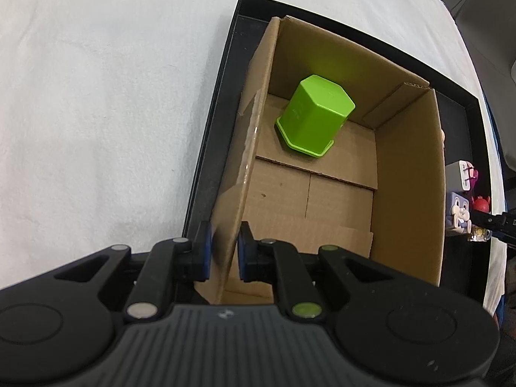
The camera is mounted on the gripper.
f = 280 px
> I'm curious how wide the green hexagonal cup is.
4.6 centimeters.
> How far away from the viewer does the cardboard box sit?
25.1 centimeters.
> The black tray or the white cloth at (76, 37), farther from camera?
The black tray.
> What's the camera's distance to the green hexagonal cup?
20.3 centimeters.
> What's the 3D distance the cardboard box at (372, 198) to the green hexagonal cup at (319, 107)?
11.6 centimeters.
